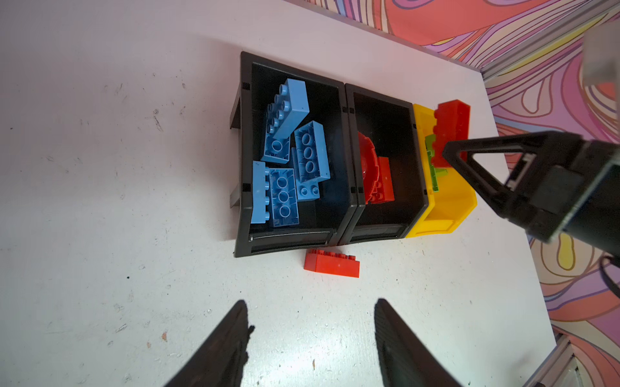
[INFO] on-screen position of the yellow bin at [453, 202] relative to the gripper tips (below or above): above
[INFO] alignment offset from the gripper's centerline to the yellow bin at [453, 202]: 24.9 cm to the right / 10.0 cm down
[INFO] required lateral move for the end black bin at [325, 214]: right
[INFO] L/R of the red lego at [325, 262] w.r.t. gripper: right
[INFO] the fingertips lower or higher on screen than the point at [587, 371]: higher
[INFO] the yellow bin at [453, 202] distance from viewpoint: 37.8 cm
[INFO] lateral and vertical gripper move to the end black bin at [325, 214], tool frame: 1.9 cm to the right / 5.8 cm down
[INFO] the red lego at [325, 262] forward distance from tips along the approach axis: 13.7 cm
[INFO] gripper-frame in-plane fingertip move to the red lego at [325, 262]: 1.9 cm to the right / 10.6 cm down
